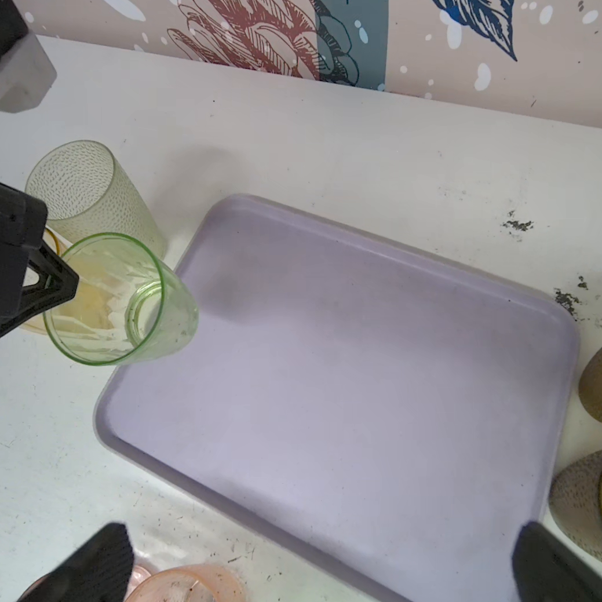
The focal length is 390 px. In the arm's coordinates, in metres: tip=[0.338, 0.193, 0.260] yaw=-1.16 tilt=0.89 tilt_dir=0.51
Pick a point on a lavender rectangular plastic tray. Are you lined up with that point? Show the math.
Lavender rectangular plastic tray: pixel (353, 412)
Spot straight below the gripper: (356, 514)
Error right in the image ≈ -0.001 m
Error up in the image ≈ 0.076 m
Image right, in the arm's axes = (cos(yaw), sin(yaw)) = (cos(-1.16), sin(-1.16)) = (0.399, -0.917)
Image up, in the arm's axes = (-sin(yaw), cos(yaw)) = (0.917, 0.399)
Move = error right × image right + error up × image up = -0.001 × (0.399, -0.917) + 0.076 × (0.917, 0.399) = (0.069, 0.031) m
Target = tip + move = (0.338, 0.193) + (0.069, 0.031) = (0.407, 0.224) m
Distance to move = √(0.069² + 0.031²) = 0.076 m
Lined up (within 0.02 m)? 0.076 ≥ 0.02, so no
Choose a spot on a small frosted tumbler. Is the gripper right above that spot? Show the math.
Small frosted tumbler: pixel (83, 185)
Spot straight below the gripper: (356, 514)
Error right in the image ≈ -0.245 m
Error up in the image ≈ 0.266 m
Image right, in the arm's axes = (cos(yaw), sin(yaw)) = (cos(-1.16), sin(-1.16)) = (0.399, -0.917)
Image up, in the arm's axes = (-sin(yaw), cos(yaw)) = (0.917, 0.399)
Move = error right × image right + error up × image up = -0.245 × (0.399, -0.917) + 0.266 × (0.917, 0.399) = (0.146, 0.331) m
Target = tip + move = (0.338, 0.193) + (0.146, 0.331) = (0.484, 0.524) m
Distance to move = √(0.146² + 0.331²) = 0.362 m
Lined up (within 0.02 m)? 0.362 ≥ 0.02, so no
